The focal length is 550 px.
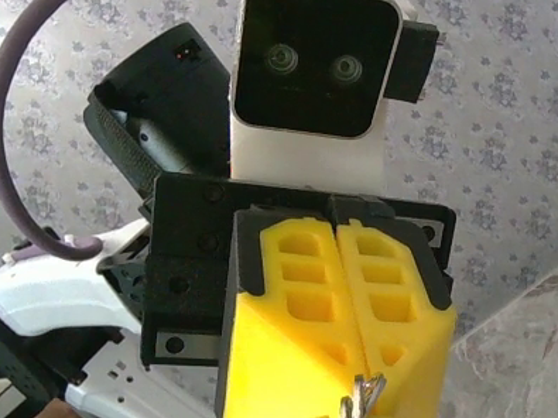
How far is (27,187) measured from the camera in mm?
757

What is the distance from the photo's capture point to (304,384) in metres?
0.104

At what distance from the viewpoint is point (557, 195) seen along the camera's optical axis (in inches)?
29.70

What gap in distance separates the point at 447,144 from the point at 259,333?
679 millimetres

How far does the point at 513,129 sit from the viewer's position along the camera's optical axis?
0.734 meters

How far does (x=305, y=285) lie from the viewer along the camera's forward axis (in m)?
0.122

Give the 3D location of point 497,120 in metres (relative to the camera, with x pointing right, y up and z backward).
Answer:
(0.299, 0.121, -0.732)

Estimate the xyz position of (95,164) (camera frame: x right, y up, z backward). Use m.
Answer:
(-0.235, 0.056, -0.748)

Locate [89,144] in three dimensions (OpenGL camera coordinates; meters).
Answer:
(-0.239, 0.081, -0.742)

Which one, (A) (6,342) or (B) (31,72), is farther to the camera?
(B) (31,72)

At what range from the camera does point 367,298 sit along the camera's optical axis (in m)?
0.120

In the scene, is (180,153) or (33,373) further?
(33,373)

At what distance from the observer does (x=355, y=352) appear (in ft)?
0.348

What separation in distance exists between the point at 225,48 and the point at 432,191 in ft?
1.089

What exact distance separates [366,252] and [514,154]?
680 millimetres

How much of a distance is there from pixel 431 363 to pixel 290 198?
67 mm

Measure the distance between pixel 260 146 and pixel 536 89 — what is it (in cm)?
67.6

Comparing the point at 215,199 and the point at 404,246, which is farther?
the point at 215,199

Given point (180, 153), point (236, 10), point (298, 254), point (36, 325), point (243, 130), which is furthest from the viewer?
point (236, 10)

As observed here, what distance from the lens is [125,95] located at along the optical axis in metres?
0.221

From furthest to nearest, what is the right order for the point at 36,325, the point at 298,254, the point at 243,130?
the point at 36,325 → the point at 243,130 → the point at 298,254

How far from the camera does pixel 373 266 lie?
0.131 metres

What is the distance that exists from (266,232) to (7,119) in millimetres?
696
